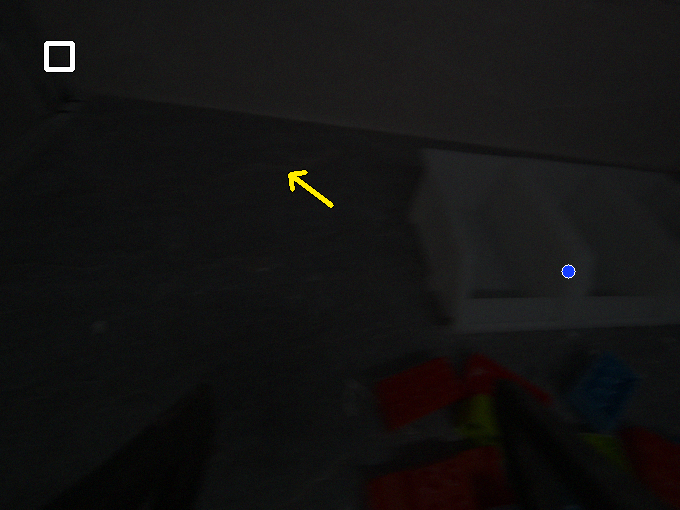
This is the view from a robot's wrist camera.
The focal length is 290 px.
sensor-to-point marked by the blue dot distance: 248 millimeters.
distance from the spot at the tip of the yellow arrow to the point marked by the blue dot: 320 millimeters.
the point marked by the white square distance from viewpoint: 416 millimeters.
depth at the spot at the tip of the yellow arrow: 374 millimeters.
